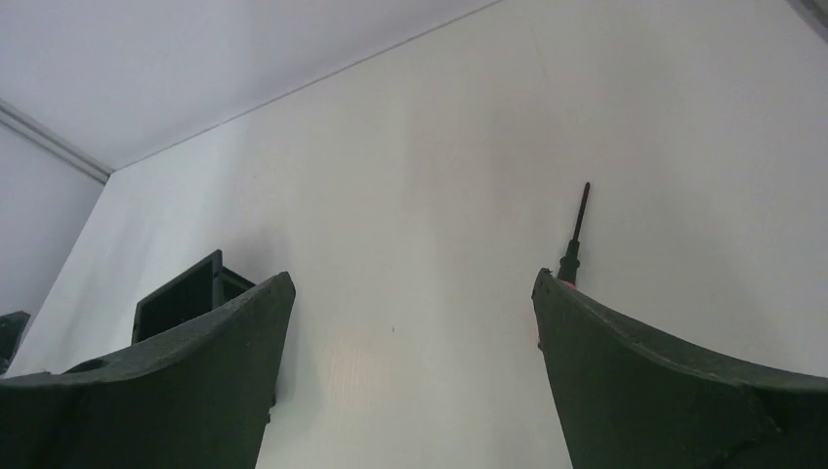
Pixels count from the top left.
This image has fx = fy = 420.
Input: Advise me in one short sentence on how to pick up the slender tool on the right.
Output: Grip it across its handle rather than by the thin shaft.
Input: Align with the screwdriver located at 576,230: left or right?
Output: right
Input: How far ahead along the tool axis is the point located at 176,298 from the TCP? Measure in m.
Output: 0.16
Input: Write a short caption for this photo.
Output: Gripper above a screwdriver and black container
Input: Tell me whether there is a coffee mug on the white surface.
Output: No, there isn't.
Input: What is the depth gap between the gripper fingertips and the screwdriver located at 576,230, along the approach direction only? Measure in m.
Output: 0.14
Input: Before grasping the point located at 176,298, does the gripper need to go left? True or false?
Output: true
